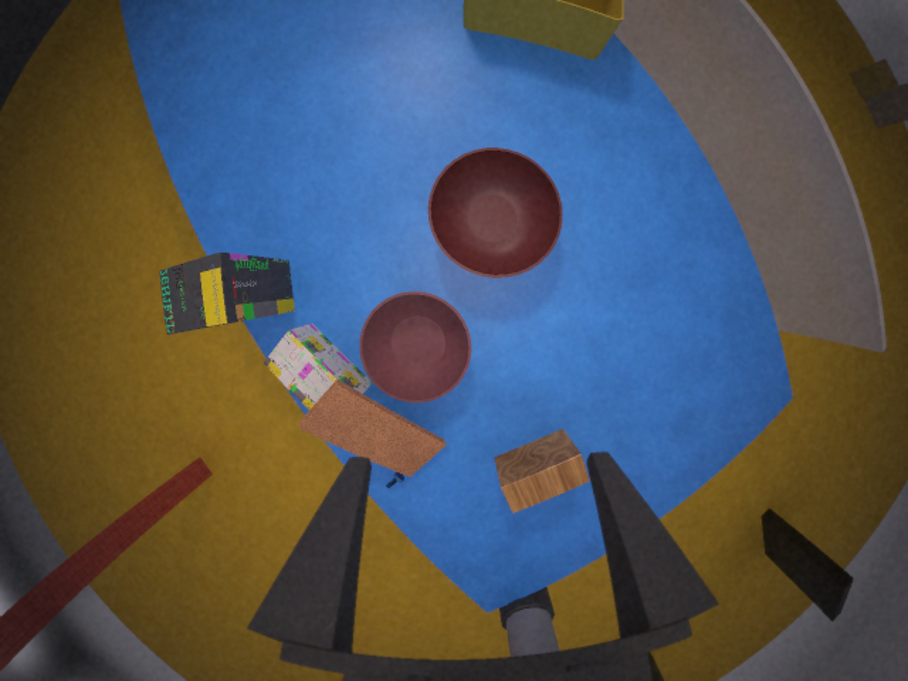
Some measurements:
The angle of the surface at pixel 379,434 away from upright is 59°.
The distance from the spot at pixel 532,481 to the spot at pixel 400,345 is 8 inches.
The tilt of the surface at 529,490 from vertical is 90°.
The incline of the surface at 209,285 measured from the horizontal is 0°.
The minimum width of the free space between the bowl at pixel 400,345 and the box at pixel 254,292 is 4 inches.
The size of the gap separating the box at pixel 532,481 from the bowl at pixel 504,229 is 8 inches.
